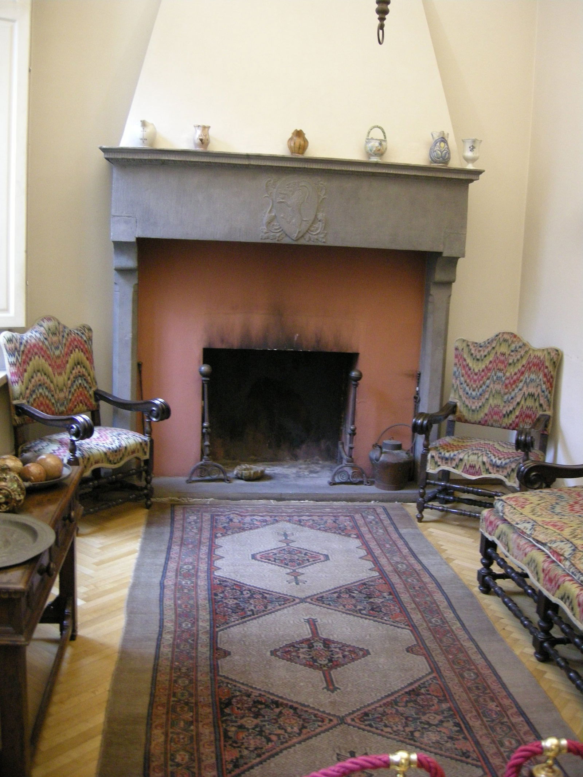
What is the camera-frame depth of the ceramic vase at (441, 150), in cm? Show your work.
Edge pixels: (441, 131), (440, 165)
Physical size parallel to the image plane ≈ 21.2 cm
Size in the image = √((441 − 440)² + (165 − 131)²) = 34 px
Focal length ≈ 810 px
Distance from the camera = focal length × physical size ÷ size in the image = 810 × 21.2 ÷ 34 = 505.1 cm
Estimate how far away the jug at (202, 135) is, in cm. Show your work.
Edge pixels: (202, 124), (201, 149)
Physical size parallel to the image plane ≈ 14.7 cm
Size in the image = √((202 − 201)² + (149 − 124)²) = 25 px
Distance from the camera = focal length × physical size ÷ size in the image = 810 × 14.7 ÷ 25 = 476.3 cm
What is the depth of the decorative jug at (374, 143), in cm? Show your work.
Edge pixels: (375, 124), (375, 160)
Physical size parallel to the image plane ≈ 21.8 cm
Size in the image = 160 − 124 = 36 px
Distance from the camera = focal length × physical size ÷ size in the image = 810 × 21.8 ÷ 36 = 490.5 cm
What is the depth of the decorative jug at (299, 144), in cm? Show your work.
Edge pixels: (297, 129), (297, 155)
Physical size parallel to the image plane ≈ 15.7 cm
Size in the image = 155 − 129 = 26 px
Distance from the camera = focal length × physical size ÷ size in the image = 810 × 15.7 ÷ 26 = 489.1 cm
